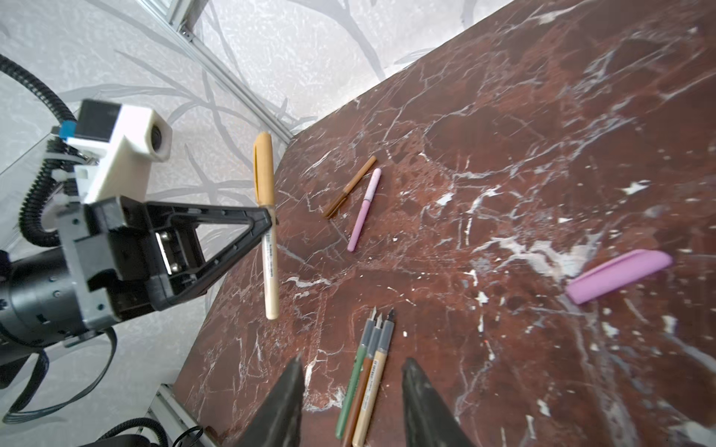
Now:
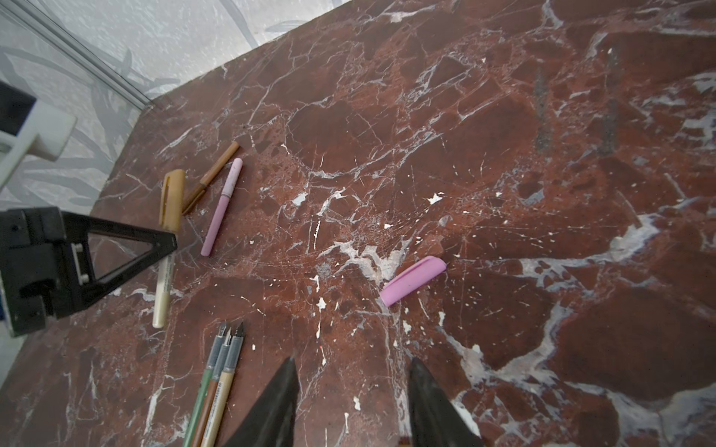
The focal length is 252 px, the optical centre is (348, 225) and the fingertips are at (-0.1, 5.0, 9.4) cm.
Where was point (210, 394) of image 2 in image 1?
[365, 370]
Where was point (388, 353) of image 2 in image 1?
[584, 357]
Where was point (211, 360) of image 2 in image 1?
[364, 340]
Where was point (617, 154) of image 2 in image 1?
out of view
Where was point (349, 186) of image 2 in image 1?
[504, 184]
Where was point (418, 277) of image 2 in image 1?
[626, 272]
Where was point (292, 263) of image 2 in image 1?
[441, 258]
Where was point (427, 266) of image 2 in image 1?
[640, 260]
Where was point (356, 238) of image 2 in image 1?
[520, 234]
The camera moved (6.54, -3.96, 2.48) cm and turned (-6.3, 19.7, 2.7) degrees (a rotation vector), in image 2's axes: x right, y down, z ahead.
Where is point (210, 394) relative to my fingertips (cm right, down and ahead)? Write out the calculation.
Match in image 1: (365, 370)
Lens distortion: small
Without the rotation = (365, 370) rotated by (6.3, -19.7, -2.7) degrees = (284, 340)
Shift in x = 284 - 210 = 74 px
Pixels from centre = 284 - 348 = -64 px
Depth = (focal length * move right - pixels from centre * move ahead) / shift = (252 * 6.54 - (-64) * 2.48) / 74 = (1648.08 - (-158.72)) / 74 = 1806.8 / 74 = 24.4 cm
Right of the camera ≈ -13.3 cm
Down from the camera ≈ 15.3 cm
From the fingertips = (right, down, depth) - fingertips = (-13.3, 15.3, 24.4) - (-0.1, 5.0, 9.4) = (-13.2, 10.3, 15.0) cm
Between the fingers? no
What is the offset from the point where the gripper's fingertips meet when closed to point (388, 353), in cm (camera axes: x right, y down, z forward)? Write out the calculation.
Match in image 1: (584, 357)
Lens distortion: small
Without the rotation = (584, 357) rotated by (6.3, -19.7, -2.7) degrees = (455, 294)
Shift in x = 455 - 388 = 67 px
Pixels from centre = 455 - 348 = 107 px
Depth = (focal length * move right - pixels from centre * move ahead) / shift = (252 * 6.54 - 107 * 2.48) / 67 = (1648.08 - 265.36) / 67 = 1382.72 / 67 = 20.6 cm
Right of the camera ≈ 3.3 cm
Down from the camera ≈ 9.8 cm
From the fingertips = (right, down, depth) - fingertips = (3.3, 9.8, 20.6) - (-0.1, 5.0, 9.4) = (3.4, 4.8, 11.2) cm
Between the fingers? no
